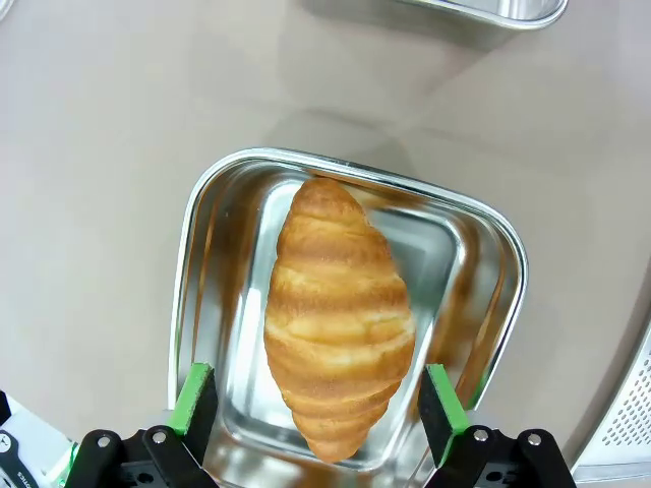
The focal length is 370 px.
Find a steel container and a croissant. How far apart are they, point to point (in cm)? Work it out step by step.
Steel container: pixel (194, 254), depth ≈ 13.8 cm
Croissant: pixel (339, 315), depth ≈ 14.2 cm
Gap across the image ≈ 6.1 cm
Depth gap = 14.2 − 13.8 = 0.4 cm
Total distance = √(gap across the image² + depth gap²) = √(6.1² + 0.4²) = 6.1 cm
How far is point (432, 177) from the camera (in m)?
0.165
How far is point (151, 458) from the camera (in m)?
0.080
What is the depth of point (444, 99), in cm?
15.5
